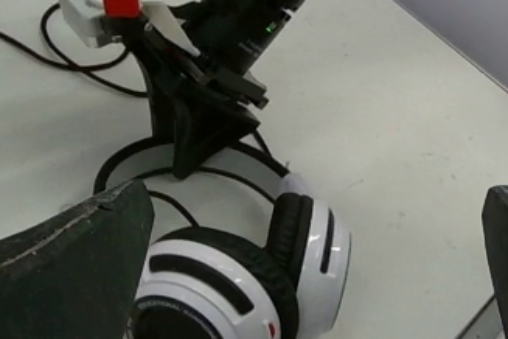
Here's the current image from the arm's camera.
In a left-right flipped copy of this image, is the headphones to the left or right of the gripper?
right
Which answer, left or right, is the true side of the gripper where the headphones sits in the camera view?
left
